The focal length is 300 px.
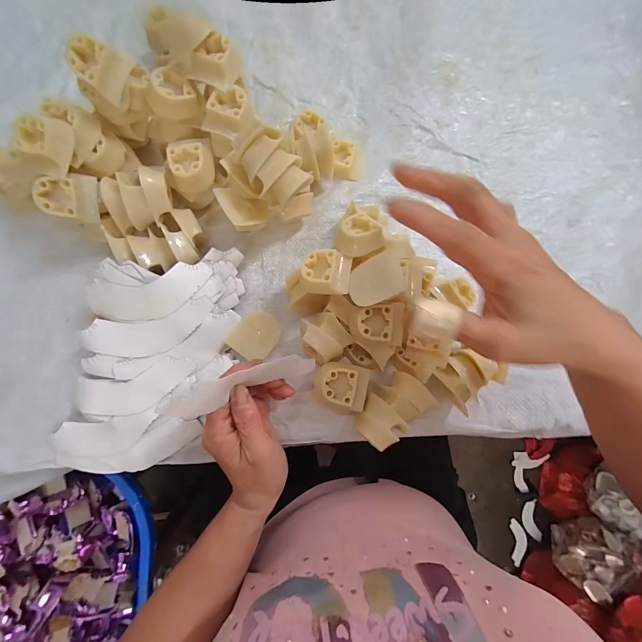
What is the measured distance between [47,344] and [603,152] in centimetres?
64.2

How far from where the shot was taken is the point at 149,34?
1.001 feet

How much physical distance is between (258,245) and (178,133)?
12.5 cm

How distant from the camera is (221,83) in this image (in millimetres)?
259

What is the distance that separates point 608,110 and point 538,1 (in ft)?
0.533

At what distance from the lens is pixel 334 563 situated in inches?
8.71

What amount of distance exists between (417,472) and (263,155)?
0.423 m

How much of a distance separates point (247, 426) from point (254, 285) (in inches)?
5.69

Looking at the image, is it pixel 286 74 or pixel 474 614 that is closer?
pixel 474 614

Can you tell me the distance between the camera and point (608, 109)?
364 millimetres

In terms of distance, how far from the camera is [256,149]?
0.787ft

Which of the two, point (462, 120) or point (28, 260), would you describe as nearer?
point (28, 260)

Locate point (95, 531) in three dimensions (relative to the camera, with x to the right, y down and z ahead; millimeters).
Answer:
(-306, 286, 413)

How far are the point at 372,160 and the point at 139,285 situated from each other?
0.885 feet

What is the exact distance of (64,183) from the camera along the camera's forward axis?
0.814ft

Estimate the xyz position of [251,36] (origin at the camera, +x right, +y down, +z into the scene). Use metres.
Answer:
(-0.080, -0.329, 0.351)

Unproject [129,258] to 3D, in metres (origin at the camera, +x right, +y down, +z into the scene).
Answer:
(-0.167, -0.054, 0.266)

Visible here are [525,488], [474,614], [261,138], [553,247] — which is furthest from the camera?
[525,488]

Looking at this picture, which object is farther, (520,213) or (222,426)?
(520,213)

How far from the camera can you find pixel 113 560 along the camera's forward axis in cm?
40.2

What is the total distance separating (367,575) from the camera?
0.675 feet

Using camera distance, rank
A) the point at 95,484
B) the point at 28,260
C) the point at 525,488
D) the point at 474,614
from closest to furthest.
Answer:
the point at 474,614
the point at 28,260
the point at 95,484
the point at 525,488

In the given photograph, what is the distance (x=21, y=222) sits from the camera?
0.977 ft
